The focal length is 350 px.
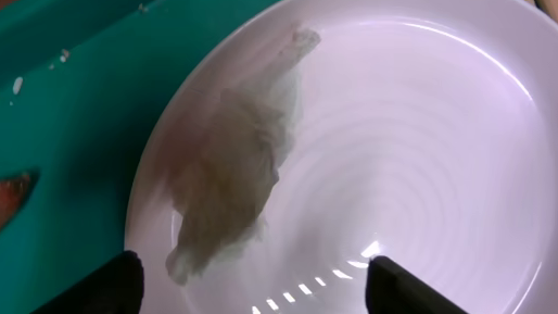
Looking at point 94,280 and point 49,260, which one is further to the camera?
point 49,260

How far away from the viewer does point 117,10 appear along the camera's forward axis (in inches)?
4.48

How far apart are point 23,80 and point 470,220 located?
179 mm

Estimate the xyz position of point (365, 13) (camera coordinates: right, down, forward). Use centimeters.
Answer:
(2.8, -4.7, 11.6)

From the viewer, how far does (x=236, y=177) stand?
0.11 metres

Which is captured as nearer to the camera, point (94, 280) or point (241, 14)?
point (94, 280)

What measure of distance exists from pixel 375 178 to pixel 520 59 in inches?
2.61

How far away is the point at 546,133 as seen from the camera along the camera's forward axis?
144 millimetres

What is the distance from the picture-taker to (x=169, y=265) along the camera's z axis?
0.12 meters

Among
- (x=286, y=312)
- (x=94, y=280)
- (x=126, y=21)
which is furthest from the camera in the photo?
(x=286, y=312)

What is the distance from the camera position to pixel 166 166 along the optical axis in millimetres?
107

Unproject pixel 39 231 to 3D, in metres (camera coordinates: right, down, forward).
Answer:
(-0.088, 0.028, 0.125)

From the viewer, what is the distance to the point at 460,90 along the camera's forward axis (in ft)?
0.45

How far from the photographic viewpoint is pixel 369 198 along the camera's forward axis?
14.2 centimetres

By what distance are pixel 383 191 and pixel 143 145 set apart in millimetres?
94

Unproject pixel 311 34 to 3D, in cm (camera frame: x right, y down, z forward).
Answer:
(1.0, -4.0, 11.5)

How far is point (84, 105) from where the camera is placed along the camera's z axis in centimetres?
11.9

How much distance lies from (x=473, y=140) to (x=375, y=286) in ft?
0.27

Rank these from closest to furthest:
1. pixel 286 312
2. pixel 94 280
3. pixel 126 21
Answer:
pixel 94 280, pixel 126 21, pixel 286 312

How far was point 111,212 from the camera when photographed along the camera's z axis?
0.13 metres

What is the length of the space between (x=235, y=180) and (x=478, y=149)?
3.95 inches

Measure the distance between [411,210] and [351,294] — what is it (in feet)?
0.14

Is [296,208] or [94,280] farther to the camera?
[296,208]
